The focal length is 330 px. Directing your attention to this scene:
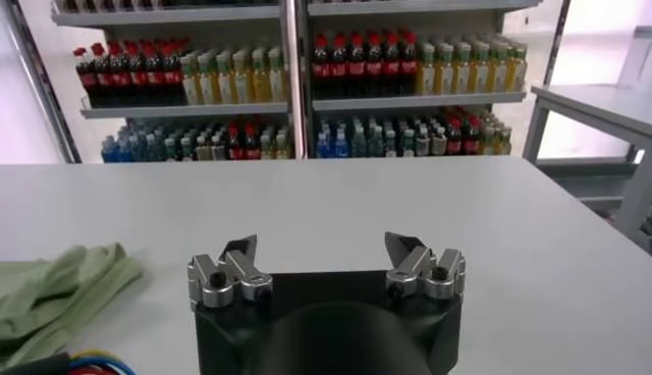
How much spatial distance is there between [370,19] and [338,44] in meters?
0.29

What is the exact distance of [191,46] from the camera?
1.52 meters

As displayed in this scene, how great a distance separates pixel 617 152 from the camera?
75.81 inches

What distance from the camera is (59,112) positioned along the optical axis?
50.56 inches

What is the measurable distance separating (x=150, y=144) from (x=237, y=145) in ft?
1.24

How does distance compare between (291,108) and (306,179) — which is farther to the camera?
(291,108)

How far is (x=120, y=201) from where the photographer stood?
503mm

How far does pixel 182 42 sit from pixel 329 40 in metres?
0.64

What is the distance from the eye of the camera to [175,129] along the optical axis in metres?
1.56

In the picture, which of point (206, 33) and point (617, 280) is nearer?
point (617, 280)

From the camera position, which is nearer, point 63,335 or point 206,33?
point 63,335

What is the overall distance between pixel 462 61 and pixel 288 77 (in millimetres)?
674

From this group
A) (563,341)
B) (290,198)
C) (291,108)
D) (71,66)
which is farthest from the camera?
(71,66)

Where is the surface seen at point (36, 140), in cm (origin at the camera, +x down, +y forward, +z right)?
(-29.4, 199.9, -177.2)

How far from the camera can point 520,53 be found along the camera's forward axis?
126.5 cm

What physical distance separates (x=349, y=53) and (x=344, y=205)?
40.01 inches

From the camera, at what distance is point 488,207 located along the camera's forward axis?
0.46 metres

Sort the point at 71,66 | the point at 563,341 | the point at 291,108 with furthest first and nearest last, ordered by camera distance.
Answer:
the point at 71,66 > the point at 291,108 > the point at 563,341

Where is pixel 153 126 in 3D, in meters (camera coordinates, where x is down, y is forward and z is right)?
(-0.294, 1.578, -0.837)

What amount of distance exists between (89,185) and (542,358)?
65.3 cm

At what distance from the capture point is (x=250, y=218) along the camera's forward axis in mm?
454

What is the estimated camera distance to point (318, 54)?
51.45 inches

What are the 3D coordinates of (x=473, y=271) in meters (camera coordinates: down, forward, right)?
(0.087, 0.352, 0.152)
